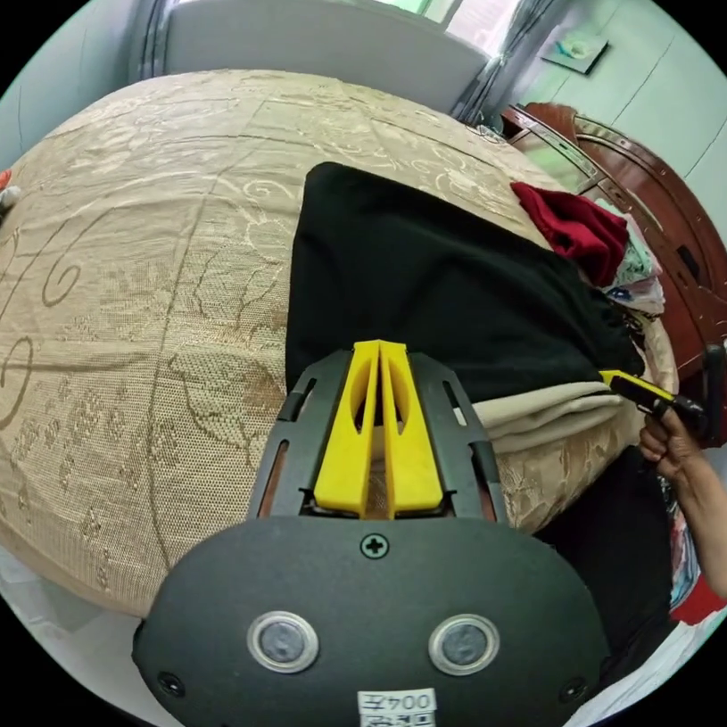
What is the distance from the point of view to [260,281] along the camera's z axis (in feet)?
0.61

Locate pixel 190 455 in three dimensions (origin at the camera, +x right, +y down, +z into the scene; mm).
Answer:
(-99, 53, 120)

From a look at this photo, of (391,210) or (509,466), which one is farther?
(391,210)

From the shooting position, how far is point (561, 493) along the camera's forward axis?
196mm

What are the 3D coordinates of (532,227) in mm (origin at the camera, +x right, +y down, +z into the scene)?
(442, -351, 507)

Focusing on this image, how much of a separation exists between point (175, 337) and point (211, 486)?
10.0cm

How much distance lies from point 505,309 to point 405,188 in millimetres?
182

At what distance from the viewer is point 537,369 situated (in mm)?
199

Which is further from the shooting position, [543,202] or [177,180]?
[543,202]

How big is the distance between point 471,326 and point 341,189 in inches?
7.66

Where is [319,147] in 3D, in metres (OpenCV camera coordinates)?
(-0.079, -0.363, 0.328)

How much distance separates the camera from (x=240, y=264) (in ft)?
0.61

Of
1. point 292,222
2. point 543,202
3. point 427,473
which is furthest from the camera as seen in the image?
point 543,202

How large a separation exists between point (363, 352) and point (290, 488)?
70 millimetres

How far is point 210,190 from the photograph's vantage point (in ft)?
0.70

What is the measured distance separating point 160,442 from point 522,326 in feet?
1.10

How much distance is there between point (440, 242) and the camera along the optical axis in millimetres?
248

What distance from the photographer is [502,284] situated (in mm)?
259

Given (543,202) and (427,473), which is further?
(543,202)

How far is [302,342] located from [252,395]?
0.160 feet

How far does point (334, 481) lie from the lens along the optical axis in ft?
0.22

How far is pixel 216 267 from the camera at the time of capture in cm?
17.9

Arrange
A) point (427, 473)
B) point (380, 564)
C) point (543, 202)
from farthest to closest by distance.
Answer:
point (543, 202) > point (427, 473) > point (380, 564)
